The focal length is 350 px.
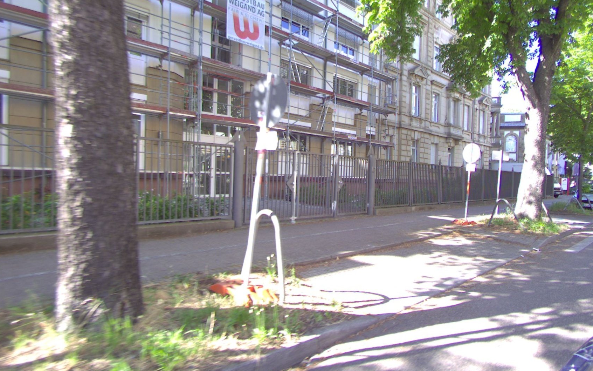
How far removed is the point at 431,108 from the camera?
26080mm

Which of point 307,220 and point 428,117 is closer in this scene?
point 307,220

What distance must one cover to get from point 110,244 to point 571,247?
1005cm

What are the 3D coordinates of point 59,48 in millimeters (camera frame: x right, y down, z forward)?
(-1802, -1003, 2687)

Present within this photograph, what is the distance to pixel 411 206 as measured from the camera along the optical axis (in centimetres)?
1369

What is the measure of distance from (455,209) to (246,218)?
994cm

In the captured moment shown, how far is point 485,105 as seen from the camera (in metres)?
32.7

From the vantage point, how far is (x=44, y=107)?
1059 centimetres

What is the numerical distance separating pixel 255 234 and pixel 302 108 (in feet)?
37.3

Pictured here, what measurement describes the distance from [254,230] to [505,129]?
4454cm

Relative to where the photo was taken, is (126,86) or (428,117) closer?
(126,86)

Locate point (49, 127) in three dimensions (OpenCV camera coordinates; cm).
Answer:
(-756, -171, 1087)

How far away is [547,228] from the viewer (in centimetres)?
965

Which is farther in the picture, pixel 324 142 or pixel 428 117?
pixel 428 117

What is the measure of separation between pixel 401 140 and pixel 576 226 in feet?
43.5

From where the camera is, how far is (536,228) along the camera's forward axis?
959 cm

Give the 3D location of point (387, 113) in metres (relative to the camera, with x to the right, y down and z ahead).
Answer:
(5.80, -4.37, 21.86)

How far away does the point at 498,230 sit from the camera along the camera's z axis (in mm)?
9584

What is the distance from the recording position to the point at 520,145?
42401 millimetres

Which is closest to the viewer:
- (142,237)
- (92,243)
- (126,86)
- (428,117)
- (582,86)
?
(126,86)

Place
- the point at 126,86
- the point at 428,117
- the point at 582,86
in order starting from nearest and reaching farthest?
1. the point at 126,86
2. the point at 582,86
3. the point at 428,117

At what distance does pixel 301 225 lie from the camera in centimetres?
907

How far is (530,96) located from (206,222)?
10.0m
